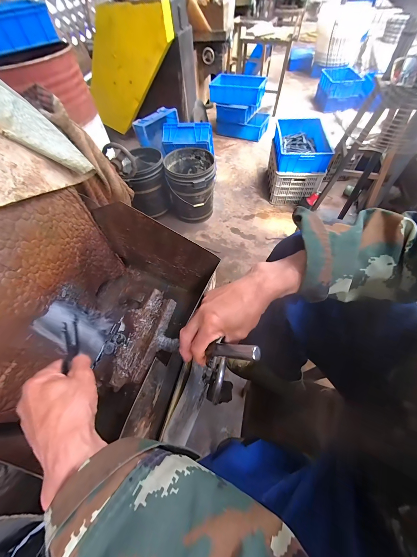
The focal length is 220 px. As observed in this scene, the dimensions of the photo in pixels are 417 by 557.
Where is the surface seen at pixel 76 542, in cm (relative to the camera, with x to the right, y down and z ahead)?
(-9.0, 18.0, 15.0)

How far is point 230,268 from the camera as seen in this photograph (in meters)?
1.566

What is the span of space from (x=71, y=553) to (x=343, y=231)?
0.394 metres

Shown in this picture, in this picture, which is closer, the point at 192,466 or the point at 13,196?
the point at 192,466

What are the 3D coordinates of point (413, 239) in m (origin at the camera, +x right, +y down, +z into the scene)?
(0.255, -0.048, 0.274)

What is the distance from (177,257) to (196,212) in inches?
55.35

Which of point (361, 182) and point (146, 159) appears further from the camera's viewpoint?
point (146, 159)

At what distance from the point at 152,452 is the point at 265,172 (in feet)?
8.306

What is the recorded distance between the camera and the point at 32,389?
0.231 m

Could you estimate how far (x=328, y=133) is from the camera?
1.914m

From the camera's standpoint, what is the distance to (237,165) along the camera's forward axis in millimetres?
2427

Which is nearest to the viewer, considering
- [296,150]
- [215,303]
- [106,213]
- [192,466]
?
[192,466]

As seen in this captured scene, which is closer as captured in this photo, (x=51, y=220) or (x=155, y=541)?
(x=155, y=541)

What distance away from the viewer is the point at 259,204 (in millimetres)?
2009

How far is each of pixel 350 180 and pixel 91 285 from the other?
227.8 centimetres

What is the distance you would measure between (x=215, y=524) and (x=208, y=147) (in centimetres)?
193.7

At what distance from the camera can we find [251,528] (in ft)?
0.557

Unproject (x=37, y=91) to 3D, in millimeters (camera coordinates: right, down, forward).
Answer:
(-339, -370, 436)

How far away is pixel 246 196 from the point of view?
6.798 ft

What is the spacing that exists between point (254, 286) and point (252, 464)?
0.737 feet

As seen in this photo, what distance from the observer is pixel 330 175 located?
2103mm

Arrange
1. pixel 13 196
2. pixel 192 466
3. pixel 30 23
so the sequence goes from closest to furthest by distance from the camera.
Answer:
pixel 192 466, pixel 13 196, pixel 30 23

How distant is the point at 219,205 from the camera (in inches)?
79.44
